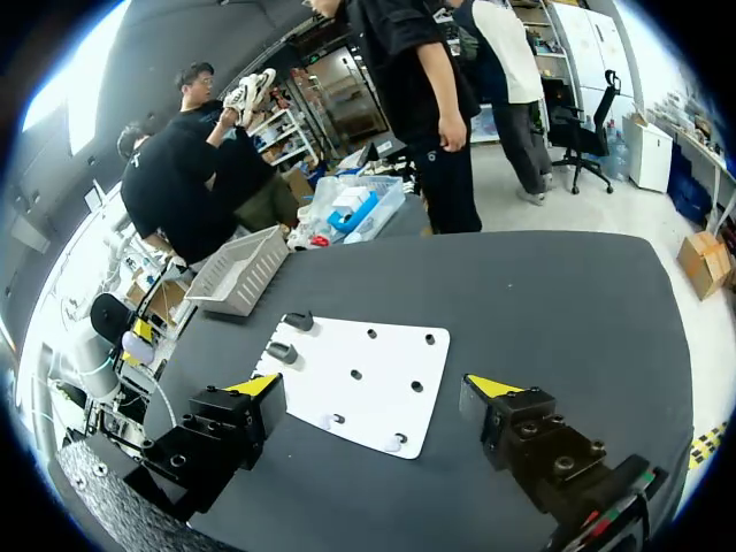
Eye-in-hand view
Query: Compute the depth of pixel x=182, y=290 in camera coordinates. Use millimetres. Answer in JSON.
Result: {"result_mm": 2397}
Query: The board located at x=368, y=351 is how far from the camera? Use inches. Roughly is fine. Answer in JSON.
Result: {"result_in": 12}
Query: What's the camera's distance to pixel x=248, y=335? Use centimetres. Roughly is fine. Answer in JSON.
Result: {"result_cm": 46}
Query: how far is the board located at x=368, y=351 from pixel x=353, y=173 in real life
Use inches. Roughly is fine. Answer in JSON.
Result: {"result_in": 57}
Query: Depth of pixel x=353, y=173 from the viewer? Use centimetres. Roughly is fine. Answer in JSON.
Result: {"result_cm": 148}
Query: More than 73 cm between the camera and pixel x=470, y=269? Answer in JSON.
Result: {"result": false}
